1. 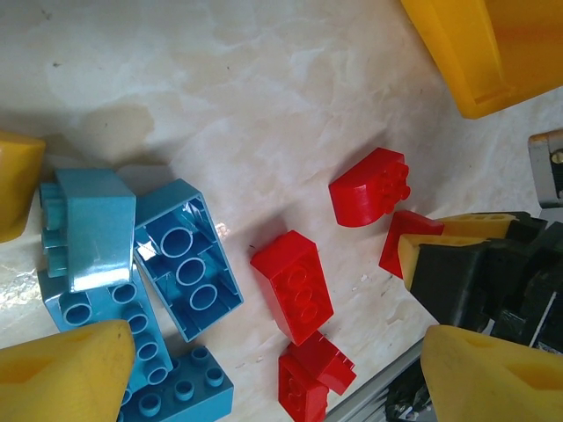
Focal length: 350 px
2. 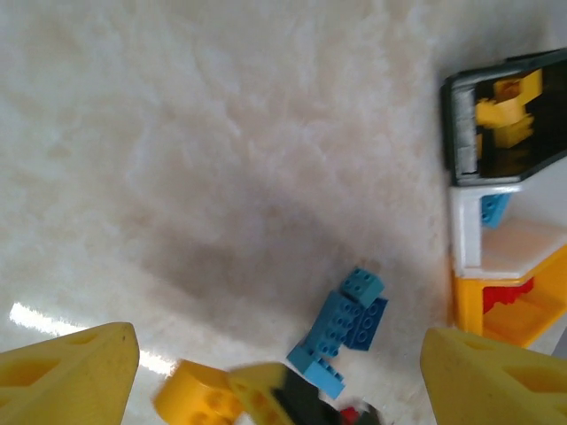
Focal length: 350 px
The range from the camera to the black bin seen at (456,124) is 372 millimetres.
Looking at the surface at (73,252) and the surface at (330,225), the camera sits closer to the surface at (73,252).
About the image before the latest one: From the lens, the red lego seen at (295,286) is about 187 millimetres away.
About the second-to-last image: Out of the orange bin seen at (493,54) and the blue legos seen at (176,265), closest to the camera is the blue legos.
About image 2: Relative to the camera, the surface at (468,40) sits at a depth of 400 millimetres.
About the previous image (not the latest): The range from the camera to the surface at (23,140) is 102 millimetres.
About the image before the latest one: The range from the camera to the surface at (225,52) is 140 millimetres.
